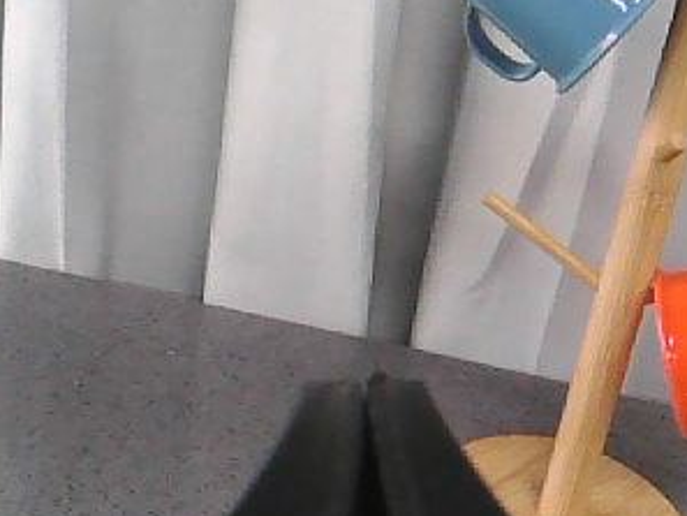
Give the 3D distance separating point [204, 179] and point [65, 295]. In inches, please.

They're about 4.3 inches apart.

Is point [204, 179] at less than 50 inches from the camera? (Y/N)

Y

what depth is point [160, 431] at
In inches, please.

23.5 inches, roughly.

